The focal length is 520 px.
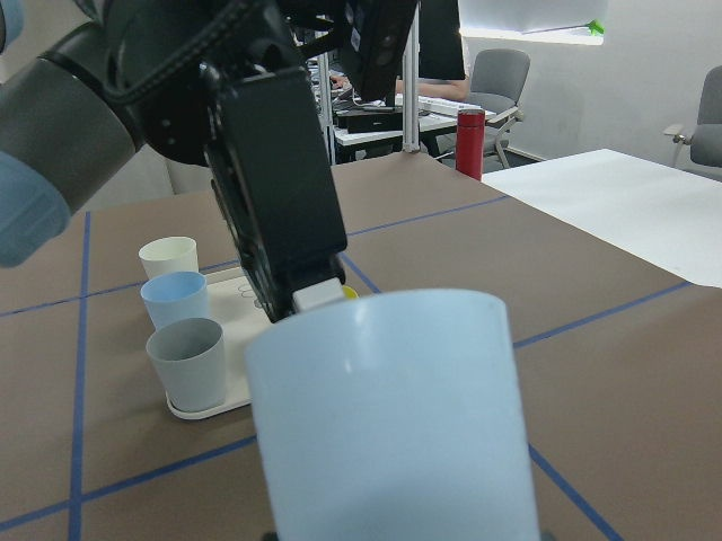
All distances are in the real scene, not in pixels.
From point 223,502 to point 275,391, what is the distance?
36.5cm

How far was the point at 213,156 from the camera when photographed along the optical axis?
0.691 ft

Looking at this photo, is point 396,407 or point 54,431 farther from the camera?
point 54,431

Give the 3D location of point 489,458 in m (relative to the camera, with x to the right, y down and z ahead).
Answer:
(0.035, 0.053, 0.146)

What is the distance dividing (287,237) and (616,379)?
505 mm

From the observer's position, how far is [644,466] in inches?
18.50

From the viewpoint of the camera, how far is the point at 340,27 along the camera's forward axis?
0.260m

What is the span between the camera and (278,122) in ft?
0.583

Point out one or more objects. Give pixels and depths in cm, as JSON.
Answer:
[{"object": "cup", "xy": [396, 417], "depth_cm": 14.1}]

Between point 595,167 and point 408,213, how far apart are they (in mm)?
780

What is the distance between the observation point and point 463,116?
120.4 centimetres

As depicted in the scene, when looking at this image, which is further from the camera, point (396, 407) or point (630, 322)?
point (630, 322)

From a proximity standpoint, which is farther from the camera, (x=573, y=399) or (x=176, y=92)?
(x=573, y=399)

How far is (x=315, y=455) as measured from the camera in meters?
0.146

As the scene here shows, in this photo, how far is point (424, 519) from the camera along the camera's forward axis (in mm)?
139

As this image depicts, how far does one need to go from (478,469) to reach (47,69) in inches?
10.93

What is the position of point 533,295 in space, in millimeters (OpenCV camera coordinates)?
(239, 38, 731)

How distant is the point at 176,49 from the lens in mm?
190
